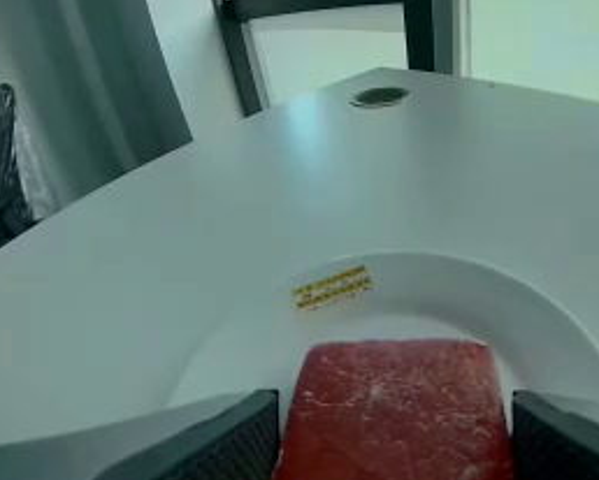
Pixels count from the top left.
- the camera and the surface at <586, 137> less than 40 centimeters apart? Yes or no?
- Yes
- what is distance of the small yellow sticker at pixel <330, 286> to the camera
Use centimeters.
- Approx. 15.7 centimeters
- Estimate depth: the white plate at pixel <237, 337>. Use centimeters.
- Approx. 15.2 centimeters
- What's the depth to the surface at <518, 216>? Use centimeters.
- Approx. 17.2 centimeters
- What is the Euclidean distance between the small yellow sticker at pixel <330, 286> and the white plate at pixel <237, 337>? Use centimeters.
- Approx. 4.6 centimeters
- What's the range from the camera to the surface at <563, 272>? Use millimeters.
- Approx. 136 millimeters
